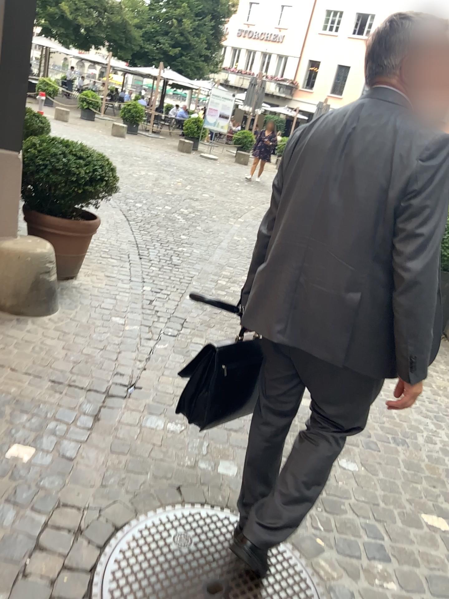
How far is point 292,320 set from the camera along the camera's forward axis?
1.41 m

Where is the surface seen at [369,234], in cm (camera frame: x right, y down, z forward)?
(35, -14, 121)

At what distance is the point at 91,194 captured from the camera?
3.54 meters

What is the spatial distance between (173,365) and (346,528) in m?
1.37

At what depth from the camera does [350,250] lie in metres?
1.25

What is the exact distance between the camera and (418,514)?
2.03 m

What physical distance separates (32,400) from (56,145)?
81.4 inches

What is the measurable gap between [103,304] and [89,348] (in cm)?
70

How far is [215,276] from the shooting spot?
4.61 m

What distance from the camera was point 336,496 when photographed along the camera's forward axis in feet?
6.78

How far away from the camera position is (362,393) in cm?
144

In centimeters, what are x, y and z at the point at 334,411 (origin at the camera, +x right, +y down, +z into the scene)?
(33, 36, 149)

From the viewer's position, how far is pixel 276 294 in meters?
1.39

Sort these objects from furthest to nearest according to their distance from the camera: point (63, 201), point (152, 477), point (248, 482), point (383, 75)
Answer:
point (63, 201)
point (152, 477)
point (248, 482)
point (383, 75)

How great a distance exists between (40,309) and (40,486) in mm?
1484

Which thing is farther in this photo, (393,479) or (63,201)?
(63,201)

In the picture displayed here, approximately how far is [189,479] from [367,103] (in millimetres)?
1497

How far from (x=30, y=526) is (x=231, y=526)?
2.15 ft

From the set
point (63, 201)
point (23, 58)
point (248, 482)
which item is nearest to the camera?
point (248, 482)

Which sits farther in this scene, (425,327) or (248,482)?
(248,482)

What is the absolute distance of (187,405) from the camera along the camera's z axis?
1632 mm

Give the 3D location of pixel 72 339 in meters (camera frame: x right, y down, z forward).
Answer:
(-0.87, 0.27, 2.87)
